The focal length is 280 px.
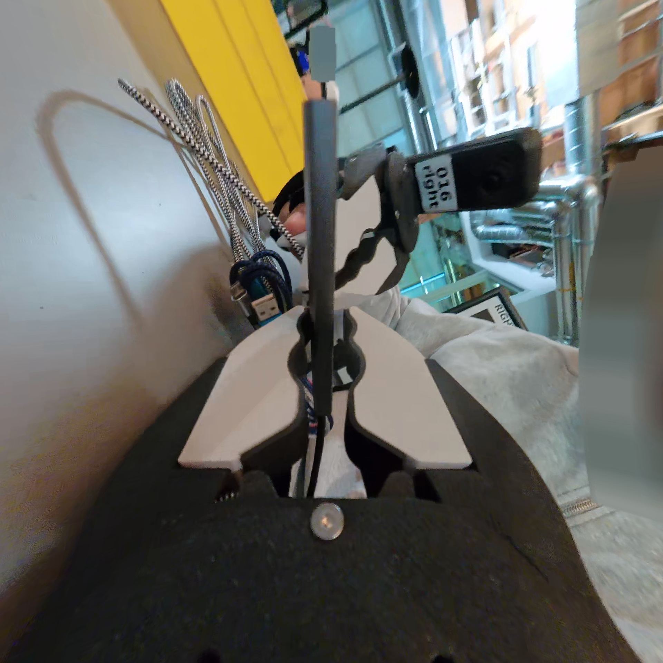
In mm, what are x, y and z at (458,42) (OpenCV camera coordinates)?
(1596, -3619, 3489)

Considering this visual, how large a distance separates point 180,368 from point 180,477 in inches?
2.92

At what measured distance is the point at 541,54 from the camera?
218.0 centimetres

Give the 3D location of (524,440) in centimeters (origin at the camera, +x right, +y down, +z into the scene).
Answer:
(20.7, 11.7, 29.8)

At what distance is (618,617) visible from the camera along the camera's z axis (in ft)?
0.700

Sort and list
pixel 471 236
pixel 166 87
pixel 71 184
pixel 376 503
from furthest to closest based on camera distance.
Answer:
pixel 471 236, pixel 166 87, pixel 71 184, pixel 376 503

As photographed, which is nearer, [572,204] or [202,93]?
[202,93]

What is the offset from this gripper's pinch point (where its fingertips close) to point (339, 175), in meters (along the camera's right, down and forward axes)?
(0.007, -0.086, 0.027)

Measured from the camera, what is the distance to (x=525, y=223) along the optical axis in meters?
3.030

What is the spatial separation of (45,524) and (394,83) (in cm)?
357.9

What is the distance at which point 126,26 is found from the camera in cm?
19.7

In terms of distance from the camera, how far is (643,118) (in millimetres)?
2044

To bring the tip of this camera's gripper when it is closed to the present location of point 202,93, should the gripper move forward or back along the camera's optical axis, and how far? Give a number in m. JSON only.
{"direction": "forward", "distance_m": 0.160}

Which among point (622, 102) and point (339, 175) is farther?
point (622, 102)

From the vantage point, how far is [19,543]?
6.1 centimetres

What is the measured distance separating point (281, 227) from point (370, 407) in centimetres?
13.7

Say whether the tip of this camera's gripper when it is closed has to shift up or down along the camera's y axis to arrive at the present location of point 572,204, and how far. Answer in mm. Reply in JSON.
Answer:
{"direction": "up", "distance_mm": 968}

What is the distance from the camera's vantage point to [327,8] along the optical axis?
3.813ft

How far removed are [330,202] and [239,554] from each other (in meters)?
0.091

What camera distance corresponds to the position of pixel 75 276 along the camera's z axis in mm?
96

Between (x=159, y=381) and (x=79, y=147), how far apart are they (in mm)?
105

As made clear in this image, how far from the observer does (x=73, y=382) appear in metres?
0.083

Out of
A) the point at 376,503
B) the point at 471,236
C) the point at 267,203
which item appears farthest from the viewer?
the point at 471,236

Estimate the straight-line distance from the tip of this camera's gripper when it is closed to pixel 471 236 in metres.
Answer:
4.692

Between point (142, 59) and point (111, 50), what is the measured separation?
0.044 metres

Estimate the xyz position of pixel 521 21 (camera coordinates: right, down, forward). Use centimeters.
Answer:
(193.7, -315.6, 283.0)

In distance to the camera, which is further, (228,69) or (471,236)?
(471,236)
